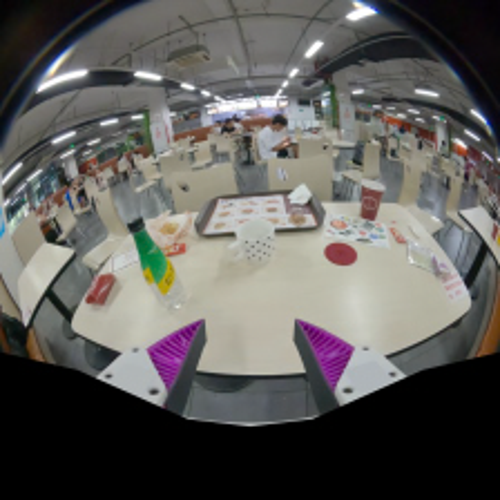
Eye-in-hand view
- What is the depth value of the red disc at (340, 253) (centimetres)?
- about 46.7 centimetres
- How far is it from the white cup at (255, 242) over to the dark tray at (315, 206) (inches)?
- about 12.5 inches
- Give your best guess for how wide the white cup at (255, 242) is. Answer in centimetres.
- about 8.4 centimetres
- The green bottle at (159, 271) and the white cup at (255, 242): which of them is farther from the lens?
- the white cup
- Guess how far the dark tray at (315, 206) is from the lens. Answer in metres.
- about 0.621 metres
